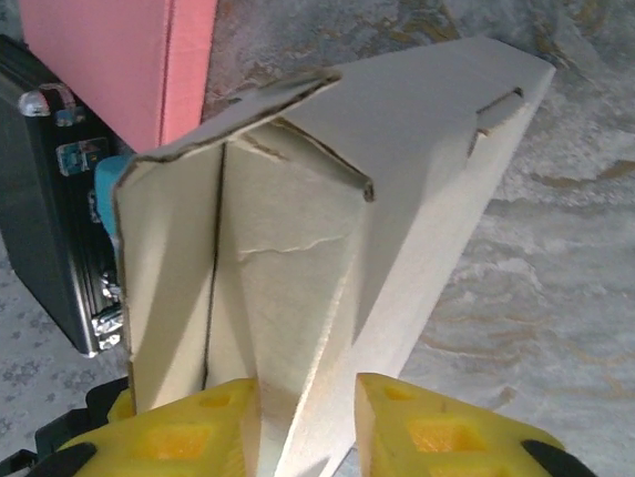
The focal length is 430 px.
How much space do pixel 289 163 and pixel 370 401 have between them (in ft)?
0.148

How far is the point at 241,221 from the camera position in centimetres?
7.3

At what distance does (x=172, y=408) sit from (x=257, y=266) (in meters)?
0.029

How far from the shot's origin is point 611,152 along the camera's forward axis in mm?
148

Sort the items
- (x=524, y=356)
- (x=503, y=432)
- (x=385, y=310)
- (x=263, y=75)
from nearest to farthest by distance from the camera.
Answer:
(x=503, y=432)
(x=385, y=310)
(x=524, y=356)
(x=263, y=75)

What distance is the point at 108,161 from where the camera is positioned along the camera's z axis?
1.091ft

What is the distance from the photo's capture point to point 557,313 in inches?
7.07

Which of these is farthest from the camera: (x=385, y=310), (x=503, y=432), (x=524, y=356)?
(x=524, y=356)

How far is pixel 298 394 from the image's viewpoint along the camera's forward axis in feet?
0.268

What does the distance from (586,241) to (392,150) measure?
0.129 metres

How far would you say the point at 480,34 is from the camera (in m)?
0.159

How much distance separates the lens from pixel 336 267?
0.066 metres

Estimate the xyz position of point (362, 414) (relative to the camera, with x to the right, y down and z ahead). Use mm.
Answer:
(9, 34, 84)

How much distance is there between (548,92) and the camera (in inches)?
6.02

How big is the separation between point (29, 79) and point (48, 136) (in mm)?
51

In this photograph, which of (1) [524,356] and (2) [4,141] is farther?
(2) [4,141]

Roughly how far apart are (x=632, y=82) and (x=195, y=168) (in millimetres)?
143

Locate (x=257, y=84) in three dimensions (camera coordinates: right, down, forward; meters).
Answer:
(-0.034, -0.087, 0.242)

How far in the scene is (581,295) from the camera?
0.171 m

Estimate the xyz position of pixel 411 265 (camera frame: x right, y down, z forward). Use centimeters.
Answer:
(2.3, 0.7, 10.7)

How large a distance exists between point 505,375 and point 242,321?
0.168 meters

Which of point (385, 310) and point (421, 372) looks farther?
point (421, 372)

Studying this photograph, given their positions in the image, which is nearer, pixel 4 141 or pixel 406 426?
pixel 406 426
